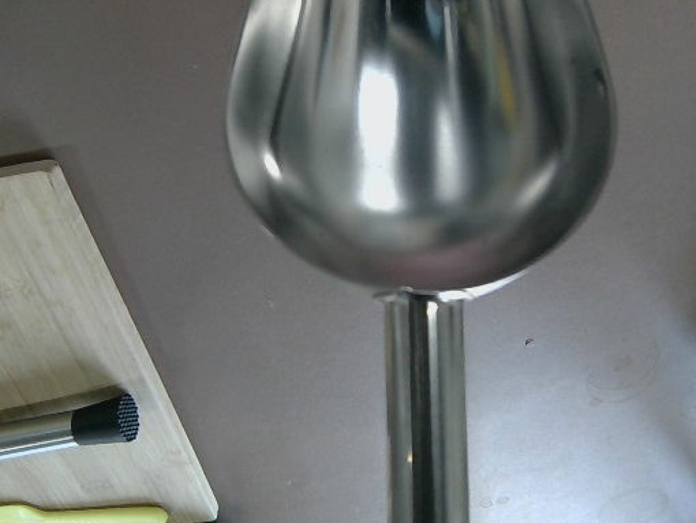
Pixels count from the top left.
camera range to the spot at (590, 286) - 0.444 meters
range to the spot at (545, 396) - 0.504 meters
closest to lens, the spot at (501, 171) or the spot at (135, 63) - the spot at (501, 171)
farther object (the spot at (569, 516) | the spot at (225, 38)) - the spot at (569, 516)
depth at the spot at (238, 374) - 0.464 meters
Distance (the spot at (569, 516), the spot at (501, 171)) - 0.590 meters
